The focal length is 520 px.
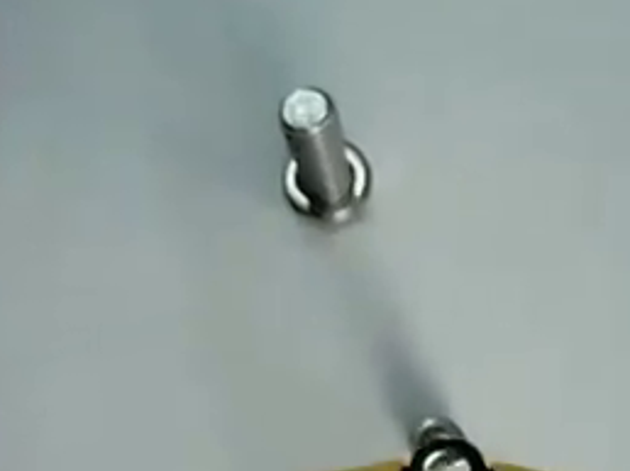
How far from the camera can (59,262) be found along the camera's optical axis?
0.768ft

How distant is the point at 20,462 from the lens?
20.2cm

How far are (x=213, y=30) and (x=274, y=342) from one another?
175 millimetres

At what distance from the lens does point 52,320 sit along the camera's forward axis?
0.734 feet

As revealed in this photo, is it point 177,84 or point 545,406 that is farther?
point 177,84

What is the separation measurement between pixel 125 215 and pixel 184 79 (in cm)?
7.8

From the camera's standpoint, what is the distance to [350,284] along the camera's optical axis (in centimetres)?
20.6

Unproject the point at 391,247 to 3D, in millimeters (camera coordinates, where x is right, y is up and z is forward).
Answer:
(31, -5, 208)

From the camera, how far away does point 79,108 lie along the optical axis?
0.269m

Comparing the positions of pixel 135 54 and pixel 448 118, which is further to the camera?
pixel 135 54

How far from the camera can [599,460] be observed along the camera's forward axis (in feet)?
0.533

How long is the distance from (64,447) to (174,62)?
0.655 feet

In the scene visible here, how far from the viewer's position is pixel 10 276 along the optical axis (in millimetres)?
237

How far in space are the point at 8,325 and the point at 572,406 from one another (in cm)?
26.0

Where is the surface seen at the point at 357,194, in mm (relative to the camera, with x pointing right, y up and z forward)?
(17, 16, 203)

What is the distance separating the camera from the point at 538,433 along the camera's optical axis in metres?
0.171

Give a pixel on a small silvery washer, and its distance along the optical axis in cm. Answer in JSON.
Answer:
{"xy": [448, 464], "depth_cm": 11.2}

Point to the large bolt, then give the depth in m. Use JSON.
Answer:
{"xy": [321, 154], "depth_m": 0.172}

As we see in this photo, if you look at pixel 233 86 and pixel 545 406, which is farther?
pixel 233 86
